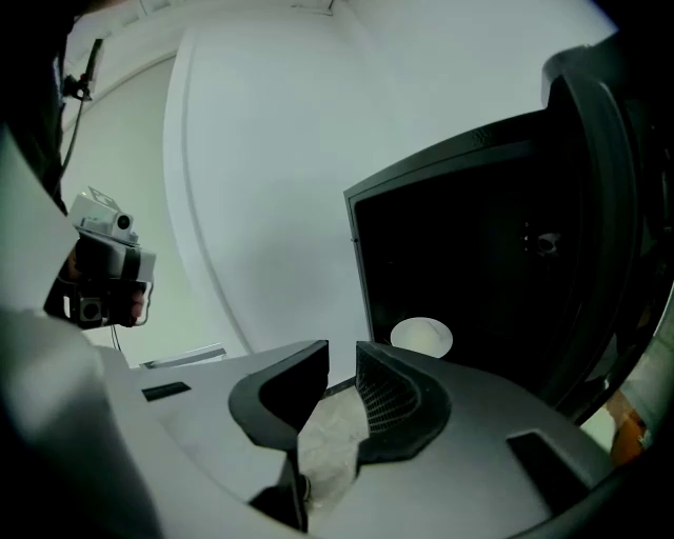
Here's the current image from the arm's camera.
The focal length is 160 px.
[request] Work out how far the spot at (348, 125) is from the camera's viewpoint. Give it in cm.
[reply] I'd say 57.3cm.
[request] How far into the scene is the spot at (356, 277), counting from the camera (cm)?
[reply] It's roughly 72.5cm from the lens.
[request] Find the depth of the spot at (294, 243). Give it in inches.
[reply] Close to 24.0in.
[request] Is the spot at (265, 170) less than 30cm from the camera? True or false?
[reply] False.
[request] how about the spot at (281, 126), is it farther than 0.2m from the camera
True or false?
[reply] True.
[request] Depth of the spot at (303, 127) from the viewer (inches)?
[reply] It's 20.6in away.
